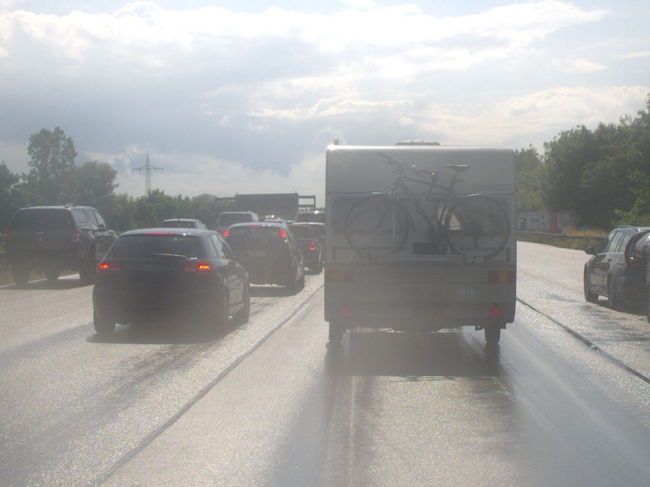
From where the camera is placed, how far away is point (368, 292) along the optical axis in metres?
15.8

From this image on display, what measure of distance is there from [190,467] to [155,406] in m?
3.01

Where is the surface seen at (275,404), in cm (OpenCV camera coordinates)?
(-41, 131, 1181)

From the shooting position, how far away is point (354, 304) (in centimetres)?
1582

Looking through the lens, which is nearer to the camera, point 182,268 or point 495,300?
point 495,300

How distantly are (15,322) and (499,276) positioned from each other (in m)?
8.29

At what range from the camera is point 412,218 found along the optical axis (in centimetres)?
1587

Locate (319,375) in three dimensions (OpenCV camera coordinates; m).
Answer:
(-0.05, 1.26, 13.91)

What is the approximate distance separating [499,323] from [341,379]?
72.9 inches

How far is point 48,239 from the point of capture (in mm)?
32360

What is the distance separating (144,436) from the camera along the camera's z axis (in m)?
10.1

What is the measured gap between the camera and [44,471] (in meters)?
8.67

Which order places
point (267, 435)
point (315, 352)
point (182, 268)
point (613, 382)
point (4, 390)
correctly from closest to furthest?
1. point (267, 435)
2. point (4, 390)
3. point (613, 382)
4. point (315, 352)
5. point (182, 268)

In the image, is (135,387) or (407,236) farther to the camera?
(407,236)

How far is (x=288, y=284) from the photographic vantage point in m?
29.6

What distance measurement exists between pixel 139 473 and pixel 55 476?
0.52 meters

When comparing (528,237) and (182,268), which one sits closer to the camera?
(528,237)

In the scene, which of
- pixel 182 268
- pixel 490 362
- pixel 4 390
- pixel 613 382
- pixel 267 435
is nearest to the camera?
pixel 267 435

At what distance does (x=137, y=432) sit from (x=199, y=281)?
25.8ft

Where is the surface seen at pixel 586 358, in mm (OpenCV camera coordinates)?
(2889, 1271, 15977)

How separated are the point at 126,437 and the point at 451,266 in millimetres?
6095

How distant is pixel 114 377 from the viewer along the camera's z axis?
45.2ft

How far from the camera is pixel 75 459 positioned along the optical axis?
917cm
